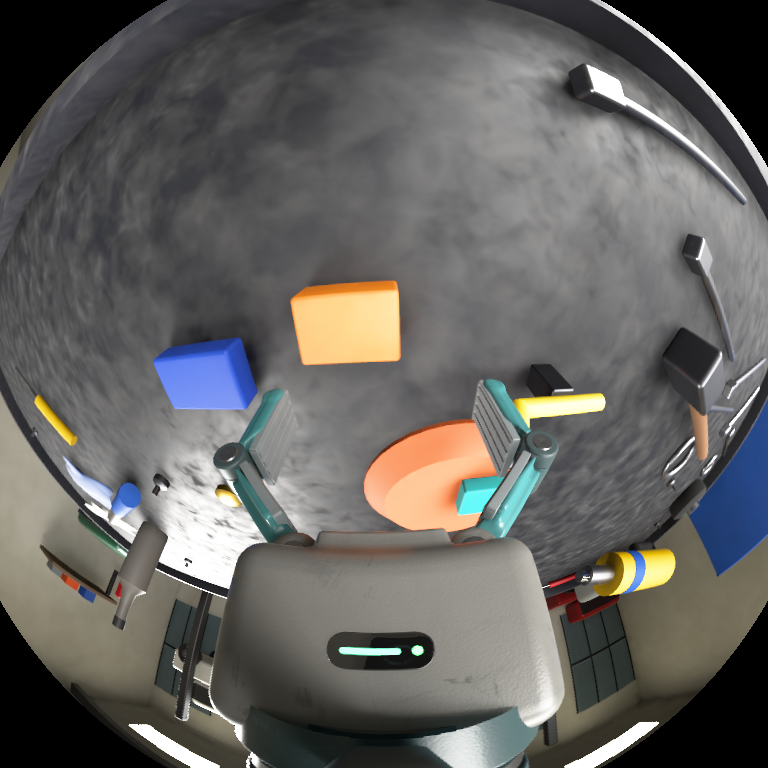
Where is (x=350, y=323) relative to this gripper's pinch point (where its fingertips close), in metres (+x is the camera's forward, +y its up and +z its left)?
(0.030, 0.049, 0.021)

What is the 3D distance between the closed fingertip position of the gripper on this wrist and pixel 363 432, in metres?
0.14

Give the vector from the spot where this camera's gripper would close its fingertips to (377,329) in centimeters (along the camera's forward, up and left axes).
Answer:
(3.2, 4.5, 0.4)

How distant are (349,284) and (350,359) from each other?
54 mm

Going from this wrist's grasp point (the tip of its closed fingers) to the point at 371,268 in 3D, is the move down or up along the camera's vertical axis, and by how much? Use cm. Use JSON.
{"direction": "up", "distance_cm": 9.3}

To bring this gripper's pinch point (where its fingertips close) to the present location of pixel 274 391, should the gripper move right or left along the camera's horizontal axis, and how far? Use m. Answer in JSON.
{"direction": "left", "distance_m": 0.055}

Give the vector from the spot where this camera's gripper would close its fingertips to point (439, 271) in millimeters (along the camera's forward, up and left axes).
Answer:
(44, 92, -41)

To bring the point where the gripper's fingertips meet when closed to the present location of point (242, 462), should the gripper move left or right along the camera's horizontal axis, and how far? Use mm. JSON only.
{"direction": "left", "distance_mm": 53}

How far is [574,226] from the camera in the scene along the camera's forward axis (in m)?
0.15

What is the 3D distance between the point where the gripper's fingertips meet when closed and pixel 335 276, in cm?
10.7

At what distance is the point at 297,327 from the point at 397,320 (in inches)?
2.60

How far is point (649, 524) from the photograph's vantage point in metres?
0.61

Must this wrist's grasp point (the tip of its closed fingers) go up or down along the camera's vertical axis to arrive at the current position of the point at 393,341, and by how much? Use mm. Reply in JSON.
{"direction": "up", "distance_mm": 38}

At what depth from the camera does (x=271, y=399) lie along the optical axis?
12.0cm

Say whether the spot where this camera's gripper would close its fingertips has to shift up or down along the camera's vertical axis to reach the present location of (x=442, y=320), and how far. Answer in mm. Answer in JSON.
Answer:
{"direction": "up", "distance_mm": 60}

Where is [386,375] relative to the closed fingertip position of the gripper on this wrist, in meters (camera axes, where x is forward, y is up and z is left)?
(0.093, 0.017, -0.002)

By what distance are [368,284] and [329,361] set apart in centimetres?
6.0

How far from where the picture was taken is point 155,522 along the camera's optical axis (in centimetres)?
50.4

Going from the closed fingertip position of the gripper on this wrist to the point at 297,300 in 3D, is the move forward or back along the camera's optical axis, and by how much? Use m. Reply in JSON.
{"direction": "forward", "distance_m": 0.022}

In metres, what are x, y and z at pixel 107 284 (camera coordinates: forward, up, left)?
(0.165, 0.111, 0.310)
